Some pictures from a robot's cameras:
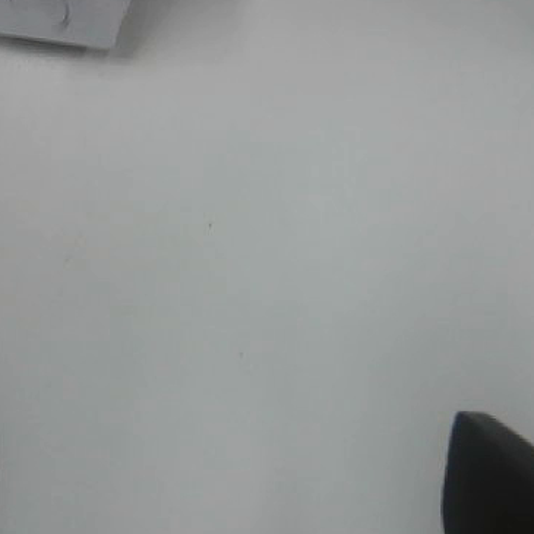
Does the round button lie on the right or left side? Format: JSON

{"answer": "left"}

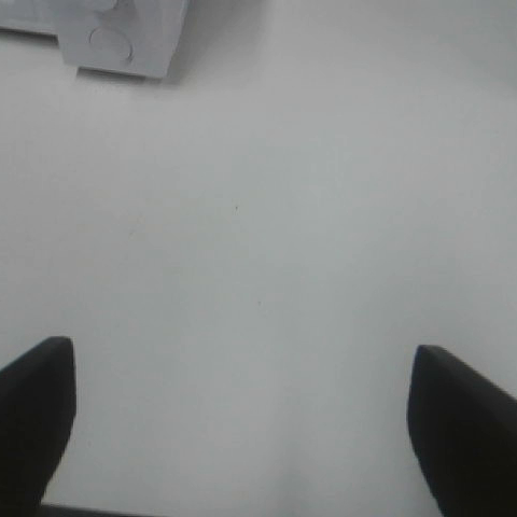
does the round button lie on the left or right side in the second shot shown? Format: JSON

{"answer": "left"}

